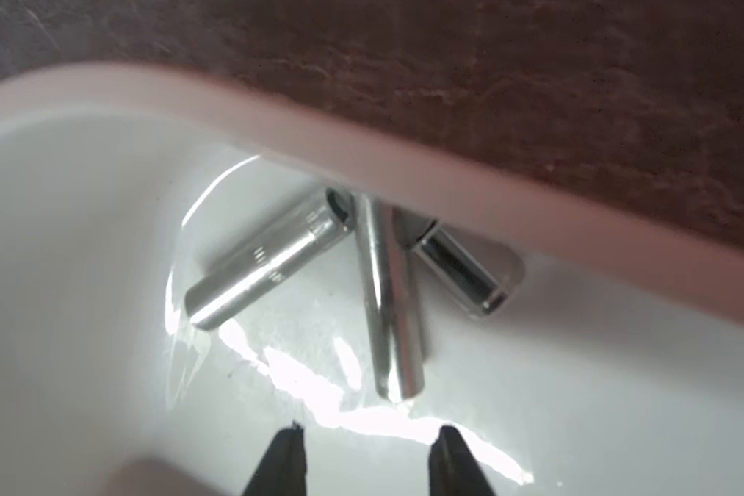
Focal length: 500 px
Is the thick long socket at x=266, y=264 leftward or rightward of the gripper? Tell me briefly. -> Left, I think.
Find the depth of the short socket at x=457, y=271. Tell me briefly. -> 113 millimeters.
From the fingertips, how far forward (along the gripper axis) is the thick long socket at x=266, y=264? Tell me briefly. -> 38 millimeters or so.
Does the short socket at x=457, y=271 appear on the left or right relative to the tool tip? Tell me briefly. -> That's right.
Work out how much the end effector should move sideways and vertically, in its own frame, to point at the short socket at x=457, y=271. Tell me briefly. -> Go 21 millimeters right and 20 millimeters up.
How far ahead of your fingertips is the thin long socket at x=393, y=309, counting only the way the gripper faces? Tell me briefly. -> The thin long socket at x=393, y=309: 30 millimeters.
